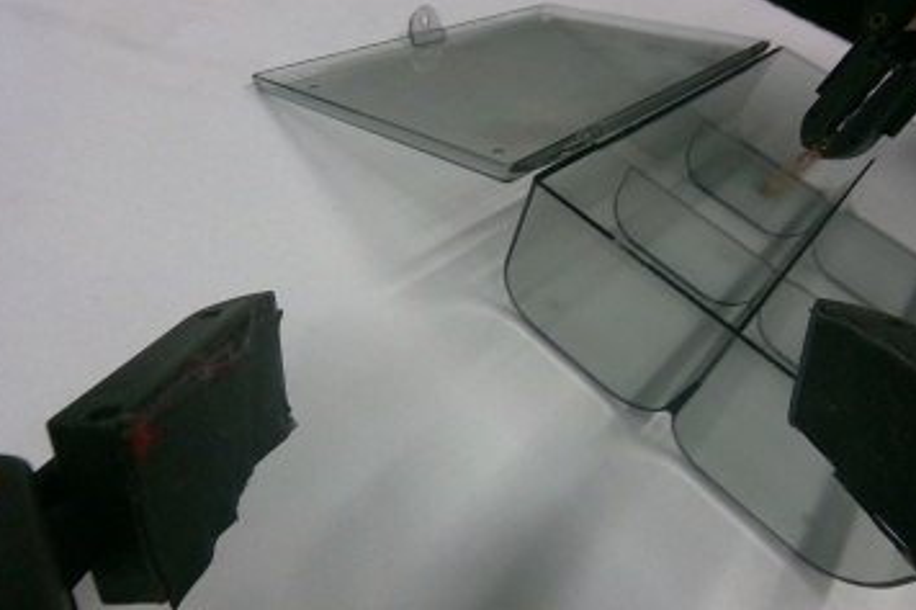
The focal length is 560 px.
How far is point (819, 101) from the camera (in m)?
0.217
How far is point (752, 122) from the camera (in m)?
0.265
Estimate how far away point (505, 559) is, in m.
0.122
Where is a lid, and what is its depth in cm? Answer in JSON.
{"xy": [500, 91], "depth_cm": 25.0}
